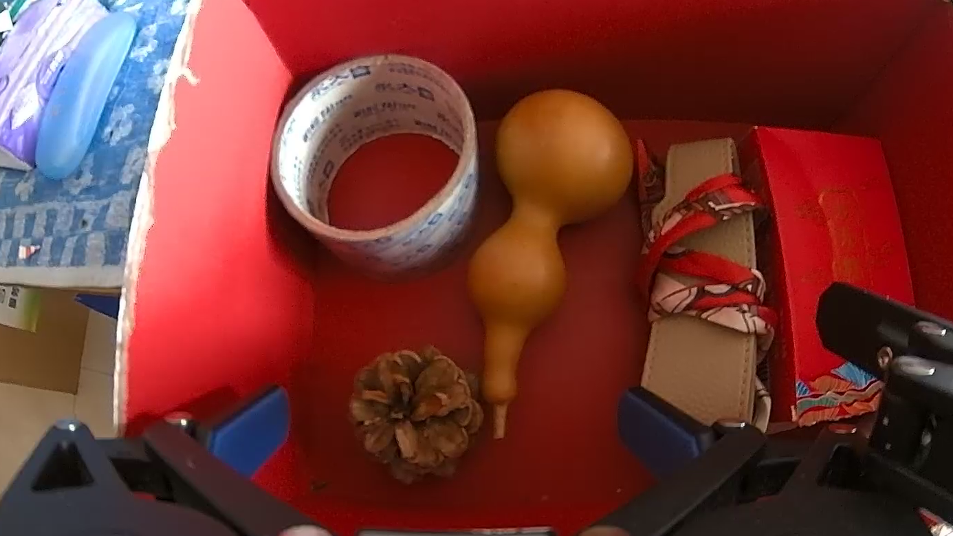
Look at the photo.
What does the pine cone measure across? Use a full sentence.
Width-wise, the pine cone comes in at 2 inches.

